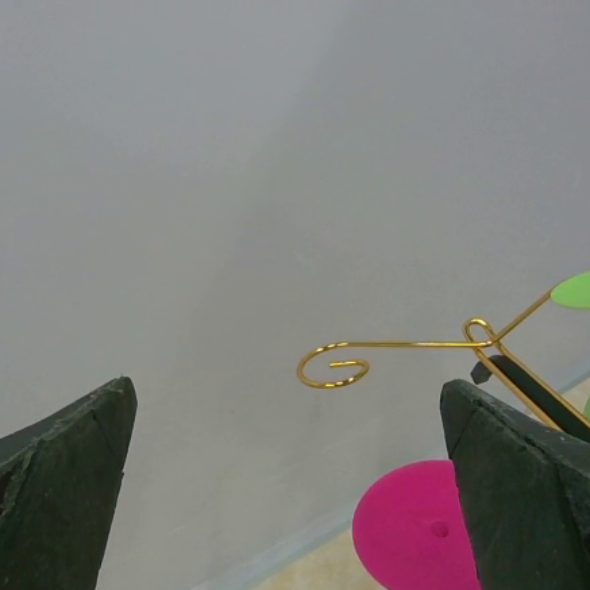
left or right from the jaws to the gold rack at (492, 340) = right
